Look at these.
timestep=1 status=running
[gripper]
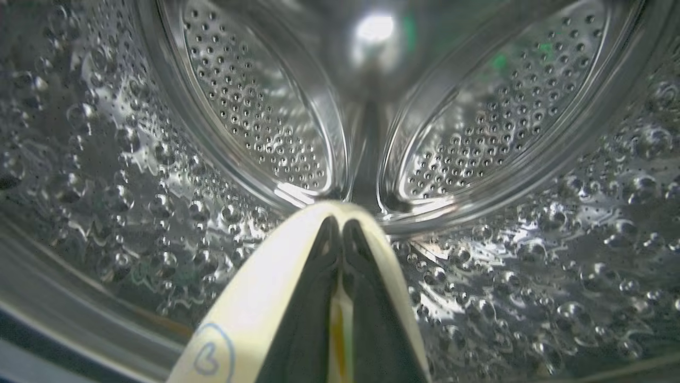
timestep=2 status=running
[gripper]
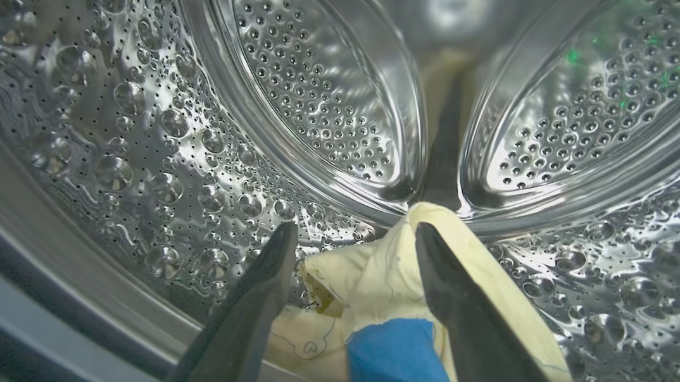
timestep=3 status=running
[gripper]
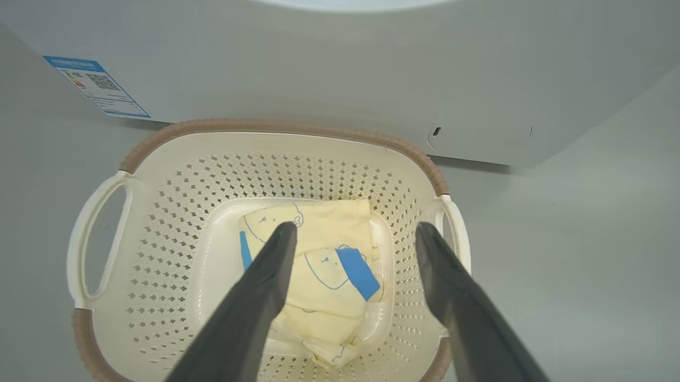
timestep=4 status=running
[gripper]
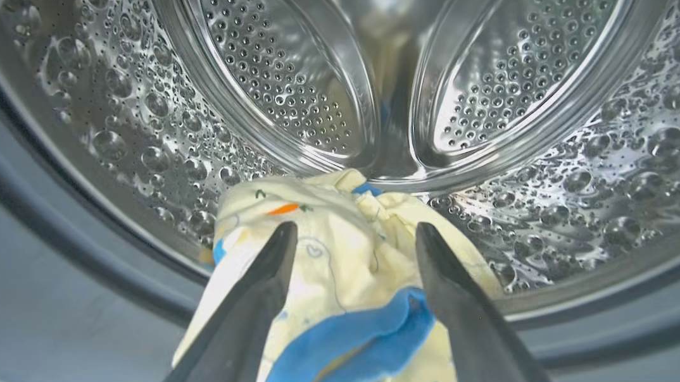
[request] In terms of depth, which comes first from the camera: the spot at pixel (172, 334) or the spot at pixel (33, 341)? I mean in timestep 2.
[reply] The spot at pixel (33, 341).
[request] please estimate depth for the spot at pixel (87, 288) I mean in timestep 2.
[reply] Looks like 0.135 m.
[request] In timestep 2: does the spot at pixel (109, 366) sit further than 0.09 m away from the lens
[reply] Yes.
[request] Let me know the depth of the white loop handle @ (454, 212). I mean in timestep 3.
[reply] Around 0.254 m.
